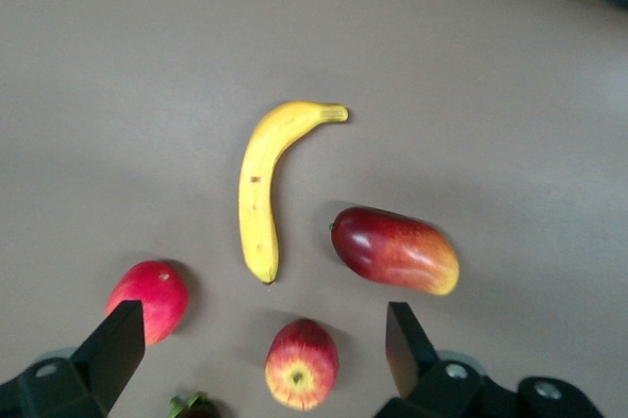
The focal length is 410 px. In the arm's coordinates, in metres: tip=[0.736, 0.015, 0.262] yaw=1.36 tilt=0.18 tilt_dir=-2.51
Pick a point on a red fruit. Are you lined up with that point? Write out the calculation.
Red fruit: at (392, 248)
Spot straight below the gripper: (316, 235)
Error right in the picture ≈ 0.070 m
Error up in the picture ≈ -0.003 m
Picture right, in the arm's axes = (cos(yaw), sin(yaw)) = (cos(1.36), sin(1.36)) = (0.209, 0.978)
Picture up, in the arm's axes = (-sin(yaw), cos(yaw)) = (-0.978, 0.209)
Move = error right · picture right + error up · picture up = 0.070 · (0.209, 0.978) + (-0.003) · (-0.978, 0.209) = (0.018, 0.068) m
Goal = tip + move = (0.736, 0.015) + (0.018, 0.068) = (0.754, 0.083) m
Length of the move = √(0.018² + 0.068²) = 0.070 m
Lined up (within 0.02 m)? 0.070 ≥ 0.02, so no
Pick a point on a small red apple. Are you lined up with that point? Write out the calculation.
Small red apple: at (302, 362)
Spot straight below the gripper: (316, 235)
Error right in the picture ≈ -0.010 m
Error up in the picture ≈ -0.104 m
Picture right, in the arm's axes = (cos(yaw), sin(yaw)) = (cos(1.36), sin(1.36)) = (0.209, 0.978)
Picture up, in the arm's axes = (-sin(yaw), cos(yaw)) = (-0.978, 0.209)
Move = error right · picture right + error up · picture up = -0.010 · (0.209, 0.978) + (-0.104) · (-0.978, 0.209) = (0.100, -0.032) m
Goal = tip + move = (0.736, 0.015) + (0.100, -0.032) = (0.836, -0.017) m
Length of the move = √(0.100² + (-0.032)²) = 0.105 m
Lined up (within 0.02 m)? 0.105 ≥ 0.02, so no
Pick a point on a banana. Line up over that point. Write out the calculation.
Banana: at (293, 119)
Spot straight below the gripper: (316, 235)
Error right in the picture ≈ -0.017 m
Error up in the picture ≈ 0.115 m
Picture right, in the arm's axes = (cos(yaw), sin(yaw)) = (cos(1.36), sin(1.36)) = (0.209, 0.978)
Picture up, in the arm's axes = (-sin(yaw), cos(yaw)) = (-0.978, 0.209)
Move = error right · picture right + error up · picture up = -0.017 · (0.209, 0.978) + 0.115 · (-0.978, 0.209) = (-0.116, 0.007) m
Goal = tip + move = (0.736, 0.015) + (-0.116, 0.007) = (0.620, 0.022) m
Length of the move = √((-0.116)² + 0.007²) = 0.116 m
Lined up already (within 0.02 m)? 0.116 ≥ 0.02, so no
